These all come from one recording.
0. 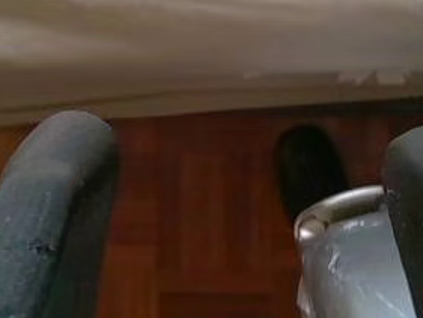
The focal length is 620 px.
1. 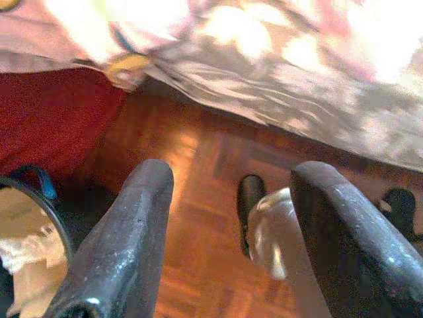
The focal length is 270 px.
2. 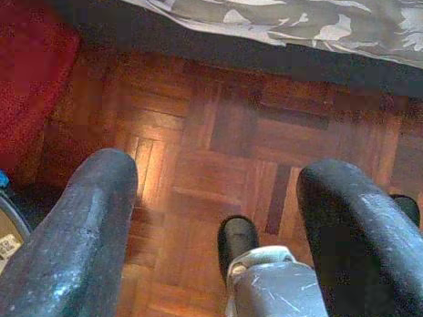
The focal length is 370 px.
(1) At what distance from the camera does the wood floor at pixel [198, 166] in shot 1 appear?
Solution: 68.1 cm
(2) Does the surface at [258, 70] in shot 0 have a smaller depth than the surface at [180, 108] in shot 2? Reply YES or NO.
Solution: YES
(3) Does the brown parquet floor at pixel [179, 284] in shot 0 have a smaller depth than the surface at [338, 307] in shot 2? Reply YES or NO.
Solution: NO
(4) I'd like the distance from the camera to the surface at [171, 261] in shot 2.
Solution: 65.8 cm
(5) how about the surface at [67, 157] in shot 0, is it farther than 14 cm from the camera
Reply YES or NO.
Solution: NO
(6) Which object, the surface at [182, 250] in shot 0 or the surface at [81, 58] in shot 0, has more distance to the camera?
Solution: the surface at [182, 250] in shot 0
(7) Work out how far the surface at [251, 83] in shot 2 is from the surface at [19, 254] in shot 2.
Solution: 63.3 cm
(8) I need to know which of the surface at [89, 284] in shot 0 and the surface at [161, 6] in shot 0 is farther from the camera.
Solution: the surface at [161, 6] in shot 0
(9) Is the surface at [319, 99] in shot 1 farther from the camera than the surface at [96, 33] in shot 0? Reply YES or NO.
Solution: YES
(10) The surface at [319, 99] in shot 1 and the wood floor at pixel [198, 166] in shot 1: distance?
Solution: 43.3 cm
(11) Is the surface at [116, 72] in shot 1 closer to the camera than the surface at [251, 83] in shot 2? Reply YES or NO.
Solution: YES
